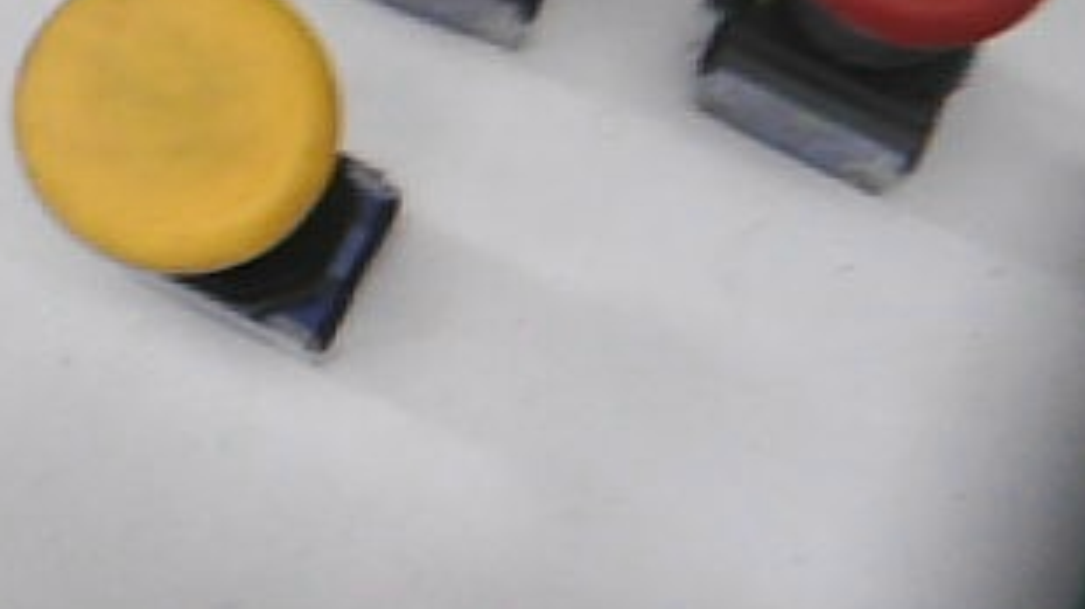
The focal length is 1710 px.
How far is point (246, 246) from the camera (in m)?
0.203
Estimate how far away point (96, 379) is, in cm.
26.8
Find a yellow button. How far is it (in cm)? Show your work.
Position in the image: (173, 96)
Endpoints: (15, 117), (337, 117)
Span in the image = 337 - 15 = 322 px
Physical span ≈ 3.7 cm
Distance = focal length * physical span / span in the image = 1710 * 3.7 / 322 = 19.6 cm
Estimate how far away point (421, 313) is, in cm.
27.3
